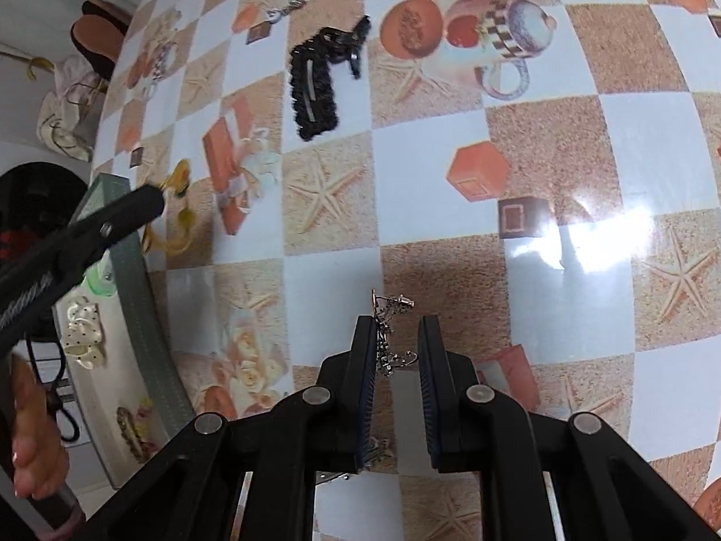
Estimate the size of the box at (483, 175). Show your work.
Real size ≈ 3.3 cm
Edges: (457, 149), (502, 194)
Apparent size = √((502 - 457)² + (194 - 149)²) = 64 px
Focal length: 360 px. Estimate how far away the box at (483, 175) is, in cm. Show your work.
Depth = focal length · real size / apparent size = 360 · 3.3 / 64 = 18.6 cm
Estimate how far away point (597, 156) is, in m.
0.155
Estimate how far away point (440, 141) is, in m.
0.183
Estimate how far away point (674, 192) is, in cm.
13.9
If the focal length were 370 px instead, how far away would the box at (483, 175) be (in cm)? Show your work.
Depth = focal length · real size / apparent size = 370 · 3.3 / 64 = 19.1 cm
